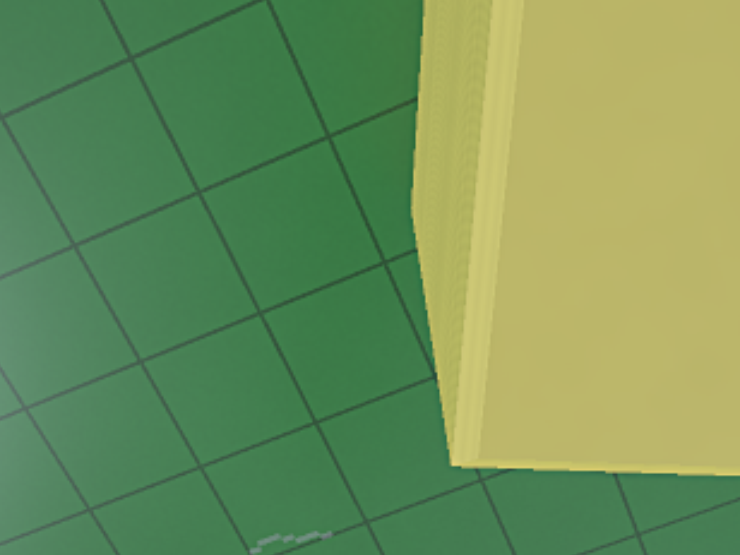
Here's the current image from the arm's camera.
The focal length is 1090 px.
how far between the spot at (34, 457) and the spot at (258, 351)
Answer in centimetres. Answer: 3.1
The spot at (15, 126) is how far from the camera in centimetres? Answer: 11.8
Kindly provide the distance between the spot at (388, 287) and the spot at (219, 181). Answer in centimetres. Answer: 2.2
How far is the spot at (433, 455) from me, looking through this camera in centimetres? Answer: 13.2
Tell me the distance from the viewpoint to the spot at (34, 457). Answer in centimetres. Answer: 13.2
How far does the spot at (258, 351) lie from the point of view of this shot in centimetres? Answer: 12.7
